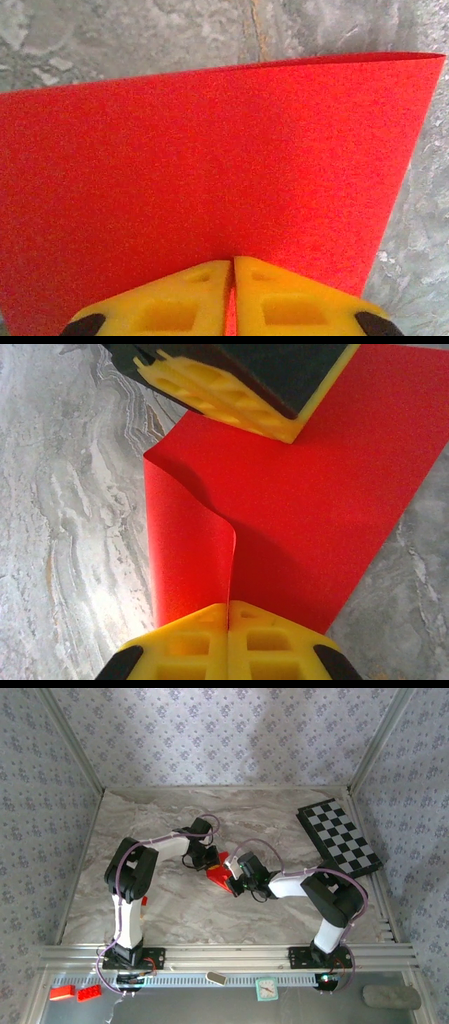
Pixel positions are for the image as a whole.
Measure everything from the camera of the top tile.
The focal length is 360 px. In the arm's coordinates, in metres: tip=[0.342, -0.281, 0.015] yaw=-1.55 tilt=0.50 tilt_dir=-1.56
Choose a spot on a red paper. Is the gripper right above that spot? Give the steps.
Red paper: pixel (199, 159)
Going straight down, the gripper lands at: (226, 277)
Error right in the image ≈ -0.008 m
Error up in the image ≈ 0.038 m
Image right, in the arm's axes = (cos(yaw), sin(yaw)) = (cos(-1.55), sin(-1.55)) = (0.021, -1.000)
Image up, in the arm's axes = (-sin(yaw), cos(yaw)) = (1.000, 0.021)
Move = error right · image right + error up · image up = -0.008 · (0.021, -1.000) + 0.038 · (1.000, 0.021) = (0.038, 0.009) m
Target = tip + move = (0.342, -0.281) + (0.038, 0.009) = (0.380, -0.272) m
Distance to move = √(0.038² + 0.009²) = 0.039 m
Lined up (within 0.02 m)? 0.039 ≥ 0.02, so no
